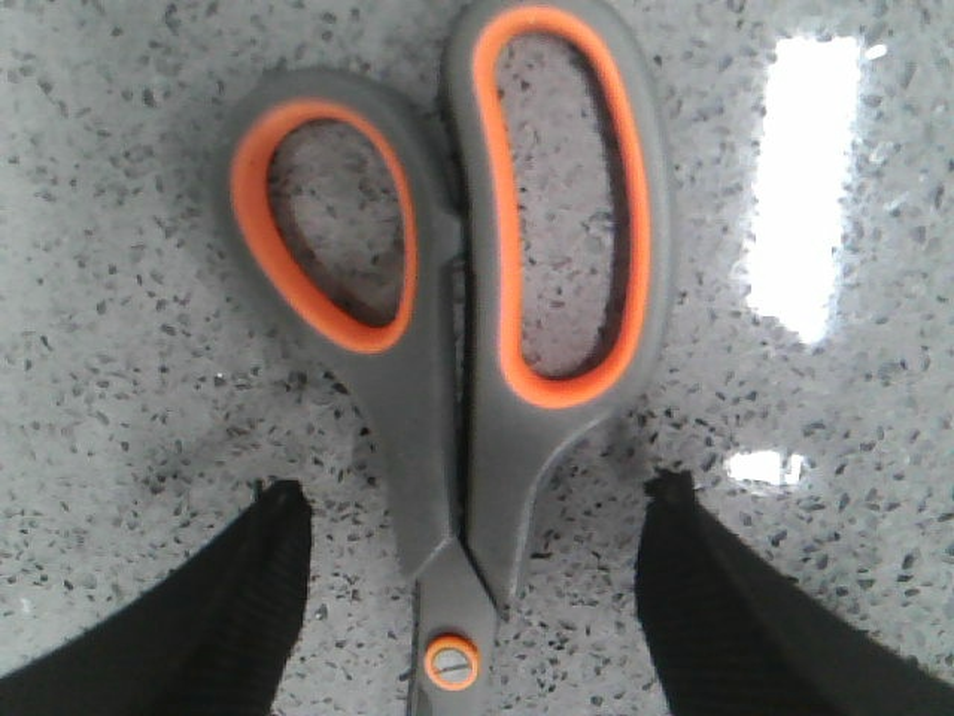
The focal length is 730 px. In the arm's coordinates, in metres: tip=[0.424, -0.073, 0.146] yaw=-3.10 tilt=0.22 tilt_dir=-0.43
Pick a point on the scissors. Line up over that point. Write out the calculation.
Scissors: at (462, 485)
Going straight down, the gripper lands at: (491, 492)
Gap right in the image ≈ -0.005 m
Gap up in the image ≈ -0.001 m
Image right, in the arm's axes = (cos(yaw), sin(yaw)) = (cos(-3.10), sin(-3.10)) = (-0.999, -0.042)
Image up, in the arm's axes = (-sin(yaw), cos(yaw)) = (0.042, -0.999)
Move = gap right × image right + gap up × image up = -0.005 × (-0.999, -0.042) + (-0.001) × (0.042, -0.999) = (0.005, 0.001) m
New position = tip + move = (0.424, -0.073) + (0.005, 0.001) = (0.429, -0.072) m
Distance to move = √(0.005² + 0.001²) = 0.005 m
Already lined up (within 0.02 m)? 0.005 < 0.02, so yes
